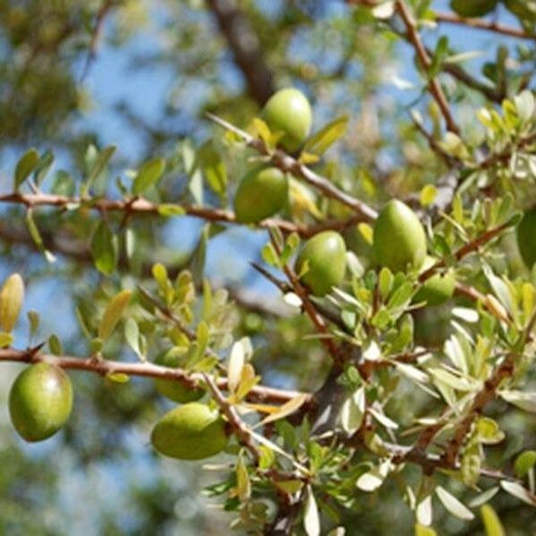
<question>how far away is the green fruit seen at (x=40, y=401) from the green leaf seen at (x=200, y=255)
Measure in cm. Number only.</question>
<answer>18.1</answer>
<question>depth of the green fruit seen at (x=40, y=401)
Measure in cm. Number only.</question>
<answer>68.7</answer>
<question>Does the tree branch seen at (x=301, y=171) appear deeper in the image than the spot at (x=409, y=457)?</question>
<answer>yes</answer>
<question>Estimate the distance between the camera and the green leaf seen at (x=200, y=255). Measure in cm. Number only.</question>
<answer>85.3</answer>
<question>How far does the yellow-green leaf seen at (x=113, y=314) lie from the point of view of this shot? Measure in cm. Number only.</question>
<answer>72.2</answer>
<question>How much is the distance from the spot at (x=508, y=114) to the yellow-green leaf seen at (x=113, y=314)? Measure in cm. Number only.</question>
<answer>18.5</answer>
